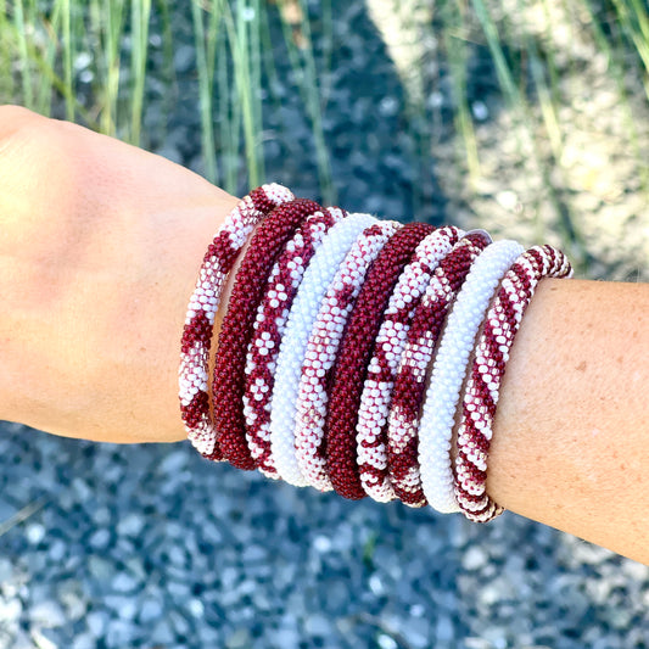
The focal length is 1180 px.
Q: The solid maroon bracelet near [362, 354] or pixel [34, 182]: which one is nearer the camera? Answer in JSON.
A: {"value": "solid maroon bracelet near [362, 354]"}
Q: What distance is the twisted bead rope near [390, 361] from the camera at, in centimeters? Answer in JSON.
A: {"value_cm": 28.8}
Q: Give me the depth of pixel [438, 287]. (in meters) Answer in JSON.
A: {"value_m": 0.289}
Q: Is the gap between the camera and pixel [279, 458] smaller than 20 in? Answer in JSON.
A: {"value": true}
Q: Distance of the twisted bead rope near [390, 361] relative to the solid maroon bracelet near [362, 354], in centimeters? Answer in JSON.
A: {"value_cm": 0.7}
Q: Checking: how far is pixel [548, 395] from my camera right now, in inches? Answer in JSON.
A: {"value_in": 11.0}
